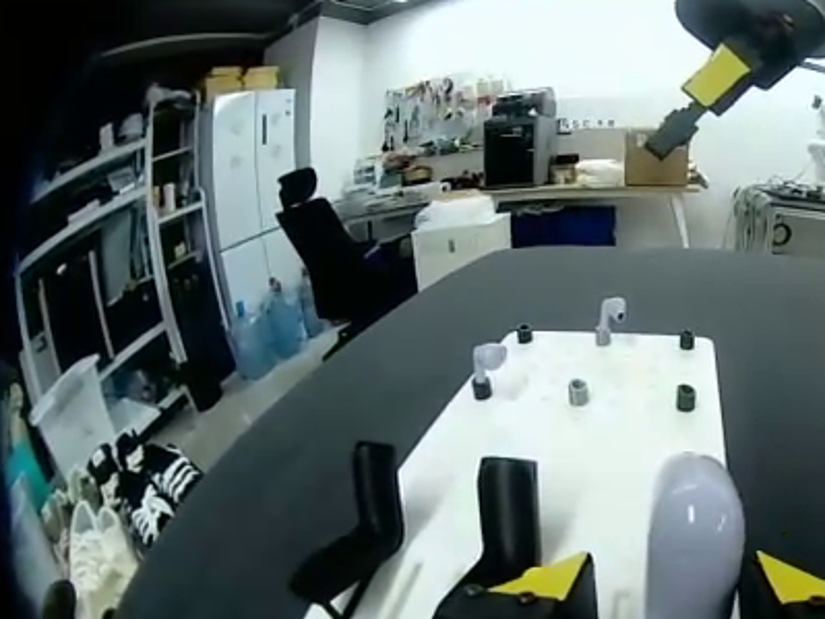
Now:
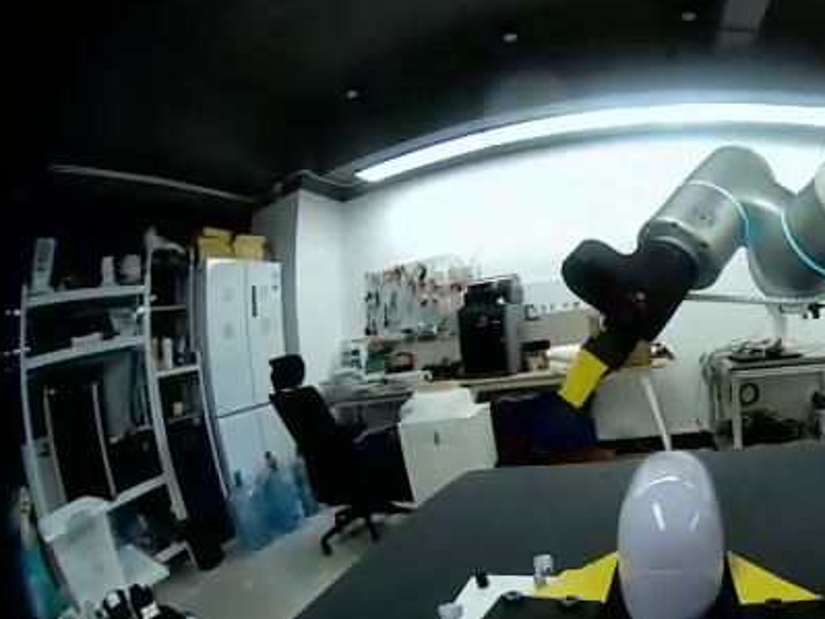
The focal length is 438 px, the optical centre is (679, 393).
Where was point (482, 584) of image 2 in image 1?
[524, 340]
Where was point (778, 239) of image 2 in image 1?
out of view
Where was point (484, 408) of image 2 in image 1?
[504, 218]
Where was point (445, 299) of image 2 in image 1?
[471, 112]
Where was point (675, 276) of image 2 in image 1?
[805, 29]
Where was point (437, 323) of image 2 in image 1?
[460, 136]
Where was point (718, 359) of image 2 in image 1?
[754, 193]
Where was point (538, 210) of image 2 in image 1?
[582, 28]
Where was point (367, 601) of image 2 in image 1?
[370, 370]
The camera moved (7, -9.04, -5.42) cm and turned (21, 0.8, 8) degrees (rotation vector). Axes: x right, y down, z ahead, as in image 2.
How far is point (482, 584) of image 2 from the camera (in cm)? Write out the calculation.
Same point in image 1: (524, 340)
Lens distortion: too large to triangulate
Estimated depth ≈ 35.0 cm
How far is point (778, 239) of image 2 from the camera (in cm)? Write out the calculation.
Same point in image 1: out of view, so can't triangulate
Estimated depth ≈ 41.8 cm
